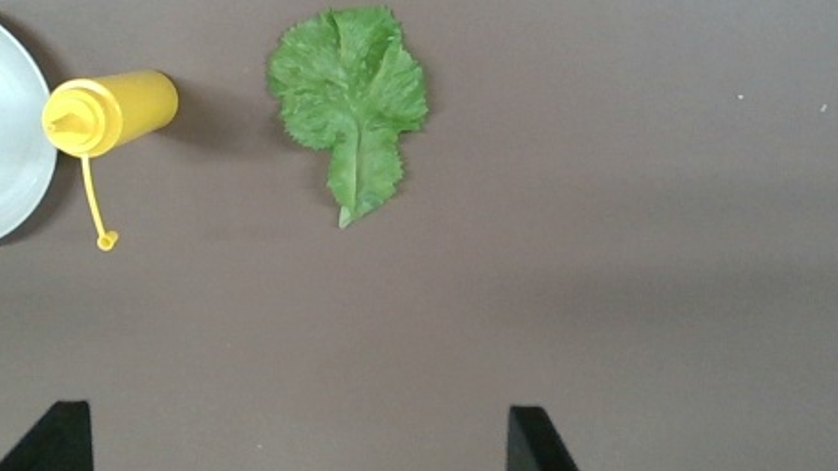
Q1. If a tool sweeps the green lettuce leaf leftward in the camera image, does the green lettuce leaf get closer to the yellow squeeze bottle located at <94, 116>?
A1. yes

Q2. Is the claim 'the yellow squeeze bottle located at <94, 116> is not on the left side of the photo' correct?
A2. no

